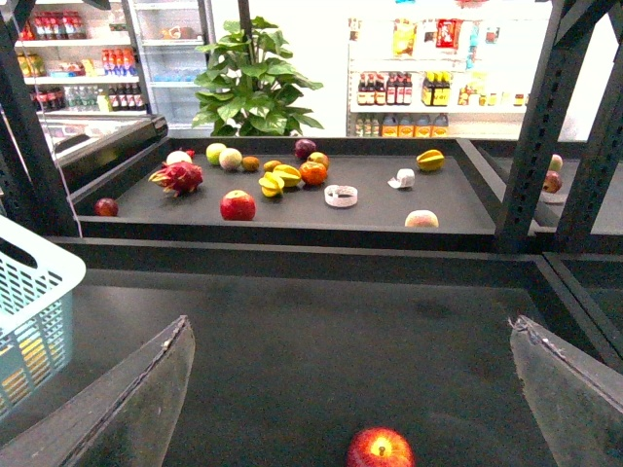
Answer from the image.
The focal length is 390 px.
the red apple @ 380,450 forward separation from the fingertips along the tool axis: 18.2 centimetres.
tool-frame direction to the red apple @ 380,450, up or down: Down.
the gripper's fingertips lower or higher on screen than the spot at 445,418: Higher.
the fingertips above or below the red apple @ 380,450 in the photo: Above.
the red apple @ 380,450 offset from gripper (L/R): Right: 6.9 centimetres.
